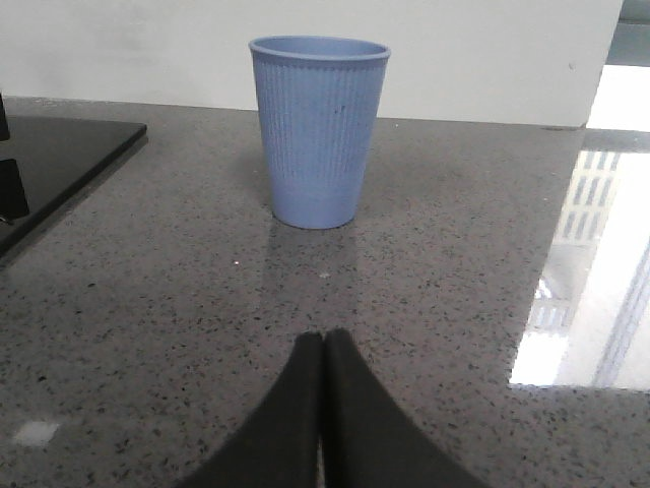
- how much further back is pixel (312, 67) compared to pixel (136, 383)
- about 5.6 cm
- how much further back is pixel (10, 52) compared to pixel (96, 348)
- about 32.4 cm
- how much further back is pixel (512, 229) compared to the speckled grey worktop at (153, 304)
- about 9.4 cm
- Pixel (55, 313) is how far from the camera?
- about 23.0 cm
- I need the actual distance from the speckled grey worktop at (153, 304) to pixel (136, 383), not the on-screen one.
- about 5.2 cm
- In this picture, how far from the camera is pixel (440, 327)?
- about 23.7 cm
